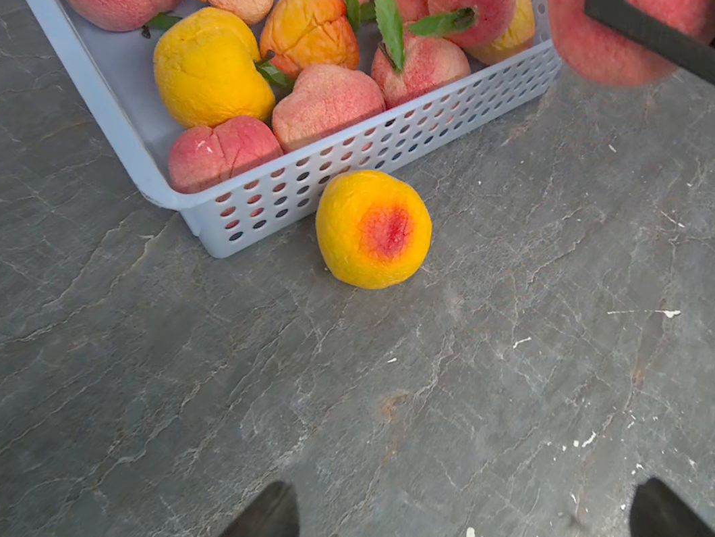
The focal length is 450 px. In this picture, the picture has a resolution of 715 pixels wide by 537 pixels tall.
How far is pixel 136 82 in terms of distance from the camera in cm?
35.6

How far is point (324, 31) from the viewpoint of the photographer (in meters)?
0.318

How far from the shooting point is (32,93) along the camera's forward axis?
1.147 ft

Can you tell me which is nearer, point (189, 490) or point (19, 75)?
point (189, 490)

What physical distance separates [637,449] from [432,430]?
5.70 inches

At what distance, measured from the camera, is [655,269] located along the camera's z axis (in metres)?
0.331

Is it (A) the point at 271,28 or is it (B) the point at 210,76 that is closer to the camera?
(B) the point at 210,76

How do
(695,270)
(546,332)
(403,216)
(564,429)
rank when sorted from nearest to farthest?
(403,216) < (564,429) < (546,332) < (695,270)

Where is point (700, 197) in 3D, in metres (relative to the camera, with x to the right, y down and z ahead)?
(0.322, -0.061, 0.362)

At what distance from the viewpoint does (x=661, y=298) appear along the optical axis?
1.056ft

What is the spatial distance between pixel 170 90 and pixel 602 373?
331 mm

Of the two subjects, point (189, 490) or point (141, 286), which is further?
point (141, 286)

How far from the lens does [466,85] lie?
280 mm

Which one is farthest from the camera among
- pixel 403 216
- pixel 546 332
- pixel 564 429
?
pixel 546 332

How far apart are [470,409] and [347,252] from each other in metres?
0.123

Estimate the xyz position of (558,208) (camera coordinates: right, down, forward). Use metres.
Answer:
(0.168, -0.046, 0.347)

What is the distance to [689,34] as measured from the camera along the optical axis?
14.7 cm

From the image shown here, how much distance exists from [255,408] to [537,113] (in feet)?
1.039

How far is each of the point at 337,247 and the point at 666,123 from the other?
1.198 ft

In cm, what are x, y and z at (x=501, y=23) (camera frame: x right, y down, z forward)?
(10.5, -16.6, 30.5)

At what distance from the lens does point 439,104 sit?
29.2 centimetres

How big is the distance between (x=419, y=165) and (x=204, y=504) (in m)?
0.243

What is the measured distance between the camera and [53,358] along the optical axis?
0.290 m
